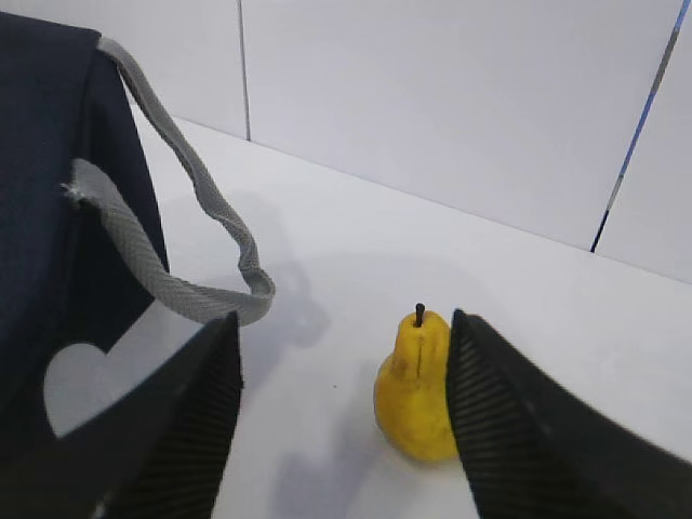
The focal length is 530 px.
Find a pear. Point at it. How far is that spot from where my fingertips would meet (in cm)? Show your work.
Where the fingertips would meet: pixel (343, 350), depth ≈ 12.1 cm
Pear: pixel (416, 383), depth ≈ 27.7 cm
Ahead = object depth - fingertip depth = 27.7 - 12.1 = 15.6 cm
Right of the fingertips ≈ 3.7 cm
Down from the fingertips ≈ 5.0 cm
Distance = √(ahead² + right² + down²) = √(15.6² + 3.7² + 5.0²) = 16.8 cm
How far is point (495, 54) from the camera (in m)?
0.447
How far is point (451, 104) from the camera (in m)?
0.491
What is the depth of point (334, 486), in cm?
28.8
